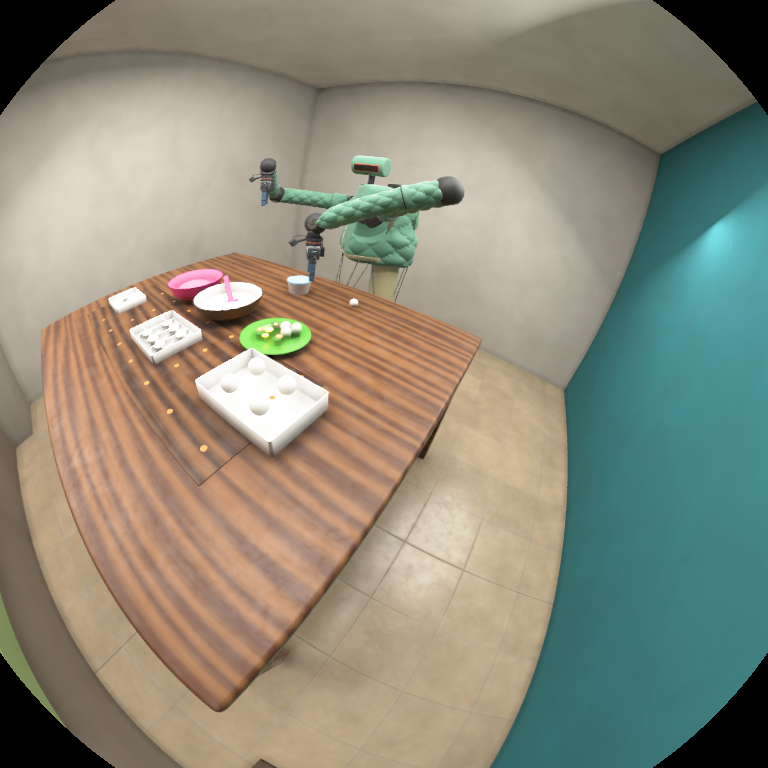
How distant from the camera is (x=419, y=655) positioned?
702 mm

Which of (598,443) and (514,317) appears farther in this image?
(514,317)

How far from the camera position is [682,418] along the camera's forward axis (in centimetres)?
65.6

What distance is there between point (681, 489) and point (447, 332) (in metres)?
1.093

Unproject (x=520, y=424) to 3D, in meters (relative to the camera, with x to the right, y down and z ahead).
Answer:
(0.991, 0.294, 1.875)

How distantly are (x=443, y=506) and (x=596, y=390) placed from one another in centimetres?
141.2

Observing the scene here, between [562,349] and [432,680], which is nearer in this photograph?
[432,680]

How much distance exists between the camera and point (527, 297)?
7.216ft

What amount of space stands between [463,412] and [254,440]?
158.6 cm

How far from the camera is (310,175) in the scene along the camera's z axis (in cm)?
252.6

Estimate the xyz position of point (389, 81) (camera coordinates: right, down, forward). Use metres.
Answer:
(0.053, -2.925, 1.598)

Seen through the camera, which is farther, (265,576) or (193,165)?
(193,165)

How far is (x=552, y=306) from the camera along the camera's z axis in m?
2.117

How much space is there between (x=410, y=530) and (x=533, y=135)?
291.3cm

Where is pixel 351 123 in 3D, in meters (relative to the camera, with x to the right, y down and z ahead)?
(-0.333, -2.672, 2.012)

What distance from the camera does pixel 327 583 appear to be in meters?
0.339

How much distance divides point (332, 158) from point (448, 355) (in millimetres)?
2814

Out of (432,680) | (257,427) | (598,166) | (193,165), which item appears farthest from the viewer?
(193,165)

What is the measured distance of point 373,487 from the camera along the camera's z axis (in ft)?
1.603

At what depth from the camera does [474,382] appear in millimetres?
2182

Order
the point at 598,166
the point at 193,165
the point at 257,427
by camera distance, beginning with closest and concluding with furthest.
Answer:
the point at 257,427
the point at 598,166
the point at 193,165

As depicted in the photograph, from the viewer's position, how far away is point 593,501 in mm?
1088

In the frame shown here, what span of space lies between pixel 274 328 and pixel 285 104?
2885 mm
